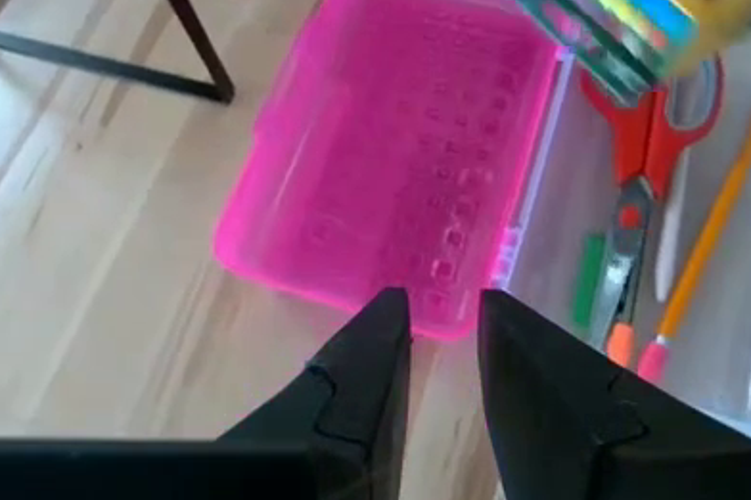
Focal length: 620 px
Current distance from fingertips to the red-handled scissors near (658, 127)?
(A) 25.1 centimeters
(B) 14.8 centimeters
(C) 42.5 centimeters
(A) 25.1 centimeters
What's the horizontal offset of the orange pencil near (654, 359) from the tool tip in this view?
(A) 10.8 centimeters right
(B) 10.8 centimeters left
(A) 10.8 centimeters right
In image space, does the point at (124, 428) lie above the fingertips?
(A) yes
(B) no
(B) no
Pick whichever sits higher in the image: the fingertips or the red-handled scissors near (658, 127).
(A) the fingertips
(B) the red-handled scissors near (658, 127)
(B) the red-handled scissors near (658, 127)
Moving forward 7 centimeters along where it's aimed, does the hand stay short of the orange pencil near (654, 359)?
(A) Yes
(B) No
(A) Yes
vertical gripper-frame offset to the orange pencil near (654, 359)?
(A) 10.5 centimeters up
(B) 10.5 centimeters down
(B) 10.5 centimeters down
